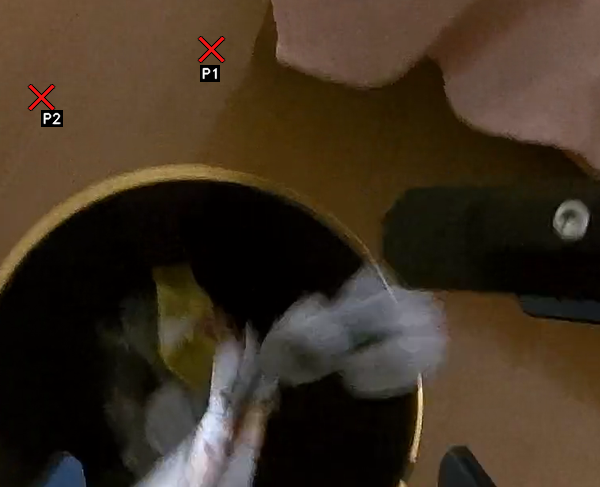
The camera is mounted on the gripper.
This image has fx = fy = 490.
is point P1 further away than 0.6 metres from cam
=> No
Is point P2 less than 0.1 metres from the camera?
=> No
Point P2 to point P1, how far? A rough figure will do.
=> The distance separating point P2 and point P1 is roughly 0.10 metres.
